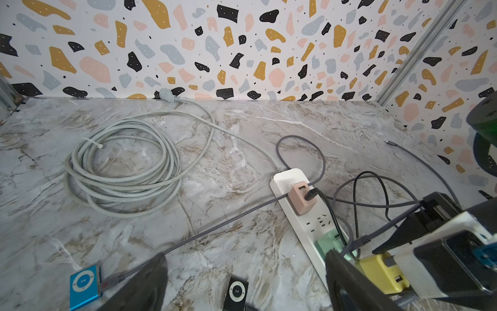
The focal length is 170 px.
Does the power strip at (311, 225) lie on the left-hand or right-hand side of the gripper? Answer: Right
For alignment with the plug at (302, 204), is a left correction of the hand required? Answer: Nope
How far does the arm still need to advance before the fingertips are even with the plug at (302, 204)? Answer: 0.16 metres
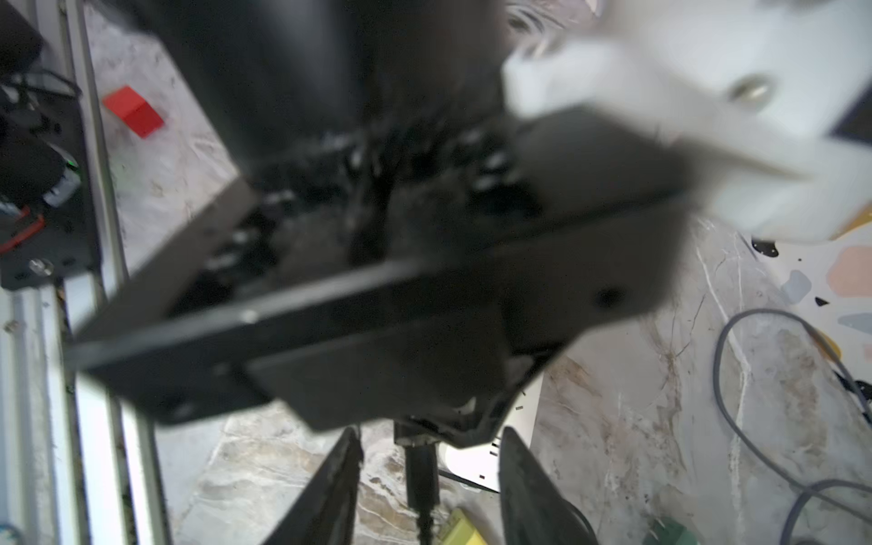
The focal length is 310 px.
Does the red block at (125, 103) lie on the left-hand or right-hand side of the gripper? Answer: Left
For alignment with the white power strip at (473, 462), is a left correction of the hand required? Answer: Nope
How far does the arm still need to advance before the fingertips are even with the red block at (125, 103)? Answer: 0.29 metres
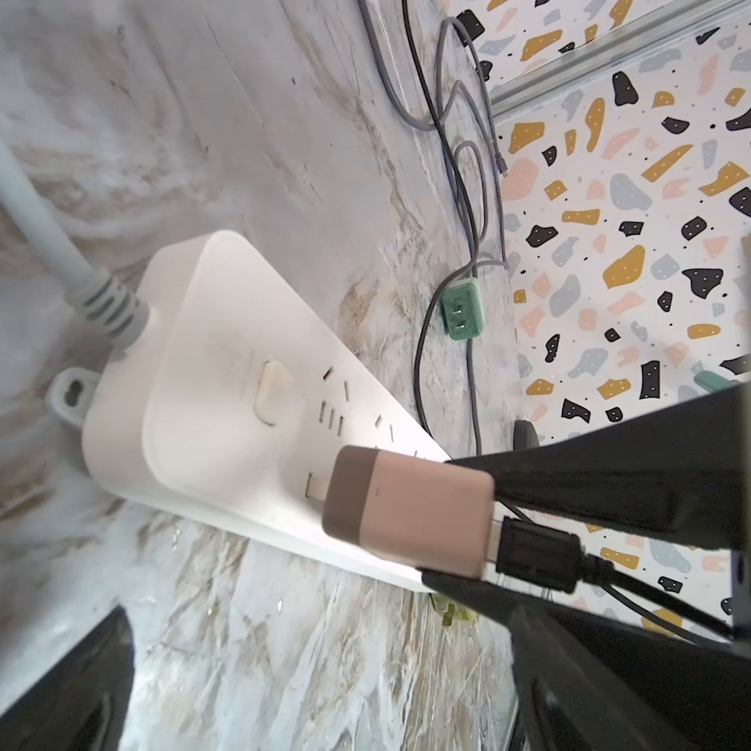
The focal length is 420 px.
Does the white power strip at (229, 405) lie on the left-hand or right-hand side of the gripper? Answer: Left
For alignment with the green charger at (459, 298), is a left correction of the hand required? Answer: Nope
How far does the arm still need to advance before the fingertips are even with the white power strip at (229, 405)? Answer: 0.04 metres
